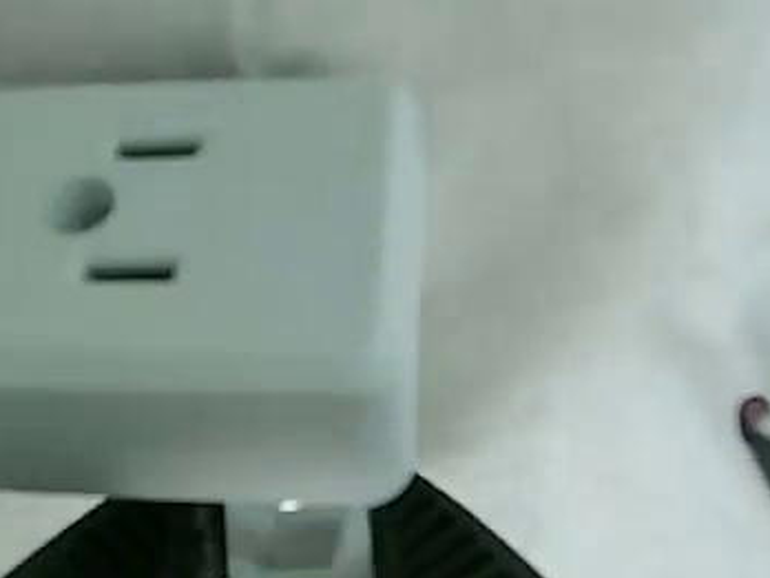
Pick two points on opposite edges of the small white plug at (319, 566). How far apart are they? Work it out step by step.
Real size: about 1.7 cm
Endpoints: (229, 570), (370, 565)
Size in the image = sqrt((370 - 229)^2 + (570 - 565)^2) = 141 px
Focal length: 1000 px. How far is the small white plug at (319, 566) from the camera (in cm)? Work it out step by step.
Distance = focal length * real size / size in the image = 1000 * 1.7 / 141 = 12.1 cm
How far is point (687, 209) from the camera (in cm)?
9.7
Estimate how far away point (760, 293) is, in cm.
10.3
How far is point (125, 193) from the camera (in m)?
0.08
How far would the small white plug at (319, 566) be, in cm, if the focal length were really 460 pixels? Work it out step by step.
Distance = focal length * real size / size in the image = 460 * 1.7 / 141 = 5.5 cm
